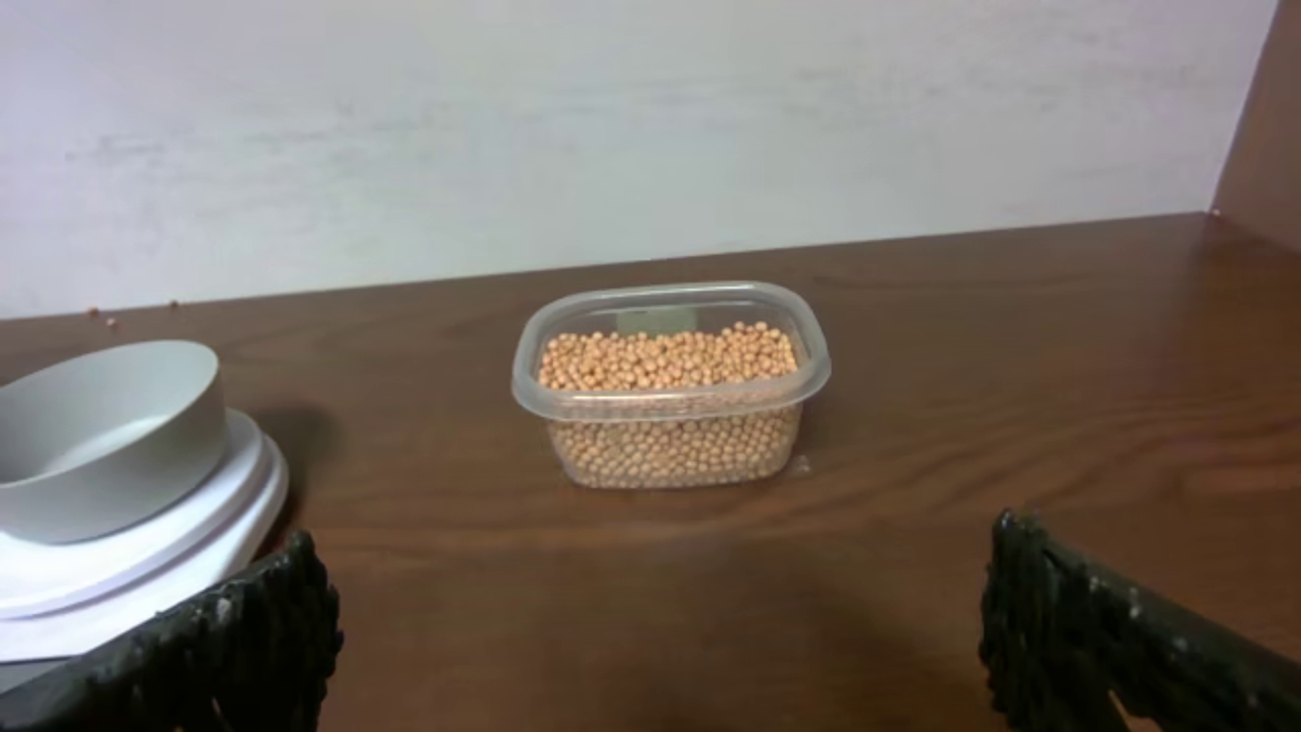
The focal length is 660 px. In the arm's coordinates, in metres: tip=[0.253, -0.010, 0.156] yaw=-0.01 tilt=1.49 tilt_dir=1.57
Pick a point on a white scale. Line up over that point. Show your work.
White scale: pixel (84, 588)
Going straight down, the gripper lands: below the picture
Error right in the picture ≈ -0.254 m
Error up in the picture ≈ 0.130 m
Picture right, in the arm's axes = (cos(yaw), sin(yaw)) = (cos(-0.01), sin(-0.01)) = (1.000, -0.010)
Picture up, in the arm's axes = (-sin(yaw), cos(yaw)) = (0.010, 1.000)
Move = error right * picture right + error up * picture up = -0.254 * (1.000, -0.010) + 0.130 * (0.010, 1.000) = (-0.253, 0.133) m
Goal = tip + move = (0.253, -0.010) + (-0.253, 0.133) = (0.000, 0.123) m
Distance to move = sqrt((-0.253)^2 + 0.133^2) = 0.286 m
Lined up before the move (within 0.02 m)? 0.286 >= 0.02, so no
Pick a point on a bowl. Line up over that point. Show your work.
Bowl: pixel (110, 417)
Going straight down, the gripper lands: below the picture
Error right in the picture ≈ -0.304 m
Error up in the picture ≈ 0.230 m
Picture right, in the arm's axes = (cos(yaw), sin(yaw)) = (cos(-0.01), sin(-0.01)) = (1.000, -0.010)
Picture up, in the arm's axes = (-sin(yaw), cos(yaw)) = (0.010, 1.000)
Move = error right * picture right + error up * picture up = -0.304 * (1.000, -0.010) + 0.230 * (0.010, 1.000) = (-0.302, 0.233) m
Goal = tip + move = (0.253, -0.010) + (-0.302, 0.233) = (-0.049, 0.223) m
Distance to move = sqrt((-0.302)^2 + 0.233^2) = 0.381 m
Lined up before the move (within 0.02 m)? 0.381 >= 0.02, so no
